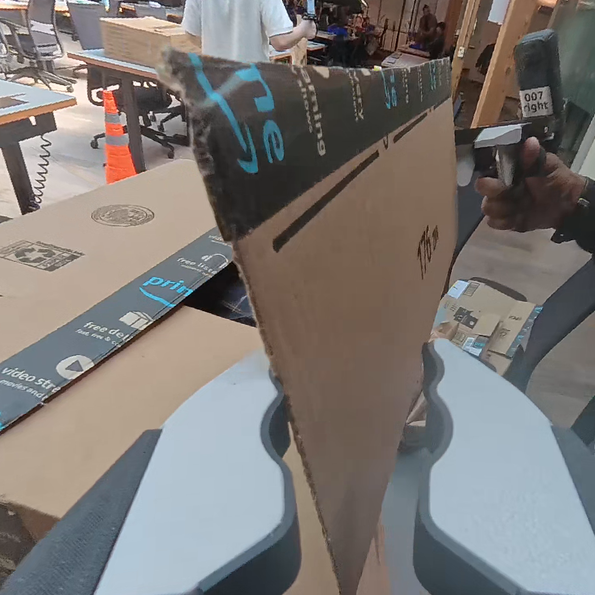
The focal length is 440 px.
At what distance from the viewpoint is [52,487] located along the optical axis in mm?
203

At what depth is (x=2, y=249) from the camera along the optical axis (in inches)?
14.95

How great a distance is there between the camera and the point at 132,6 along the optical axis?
17.520 feet

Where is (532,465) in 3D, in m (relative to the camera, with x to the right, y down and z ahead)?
(0.044, 0.031, 0.073)

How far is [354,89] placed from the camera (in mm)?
138

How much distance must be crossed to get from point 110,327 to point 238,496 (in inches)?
9.98

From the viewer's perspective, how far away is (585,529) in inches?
2.31

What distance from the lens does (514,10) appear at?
3491 mm

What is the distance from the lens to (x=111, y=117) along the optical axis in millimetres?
3225

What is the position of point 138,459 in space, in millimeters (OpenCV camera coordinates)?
(-30, 32, 86)

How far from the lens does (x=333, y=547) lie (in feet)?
0.39

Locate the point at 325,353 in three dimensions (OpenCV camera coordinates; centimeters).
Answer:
(0.8, 1.6, 11.7)

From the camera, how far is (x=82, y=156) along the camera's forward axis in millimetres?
4329
